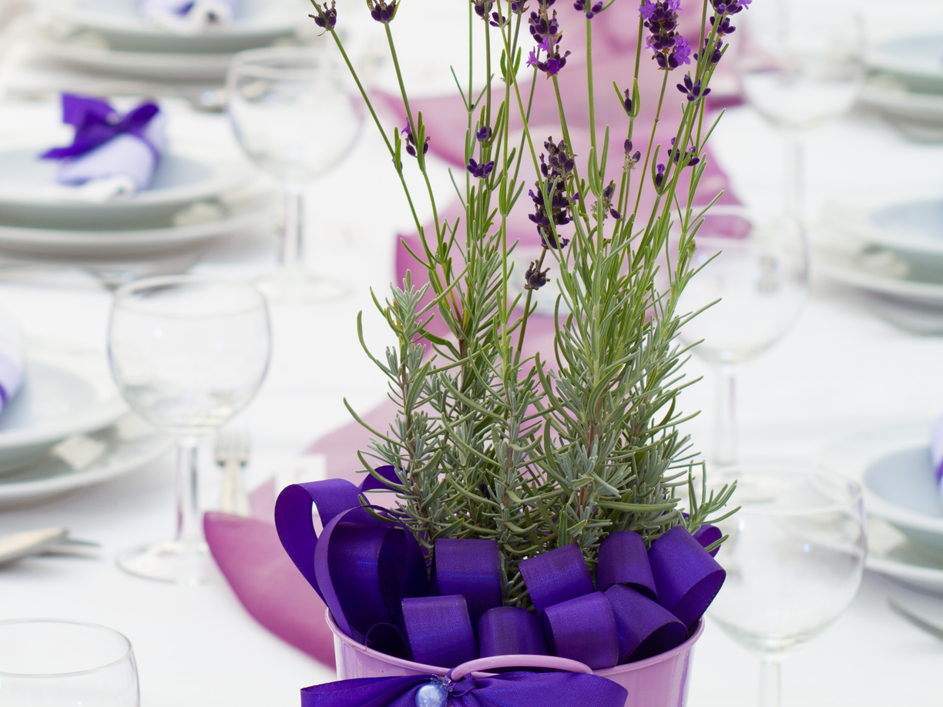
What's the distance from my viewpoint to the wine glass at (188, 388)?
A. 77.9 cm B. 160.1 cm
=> B
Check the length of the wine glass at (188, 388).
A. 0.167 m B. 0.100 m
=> A
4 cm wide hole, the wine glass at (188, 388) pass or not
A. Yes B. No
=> B
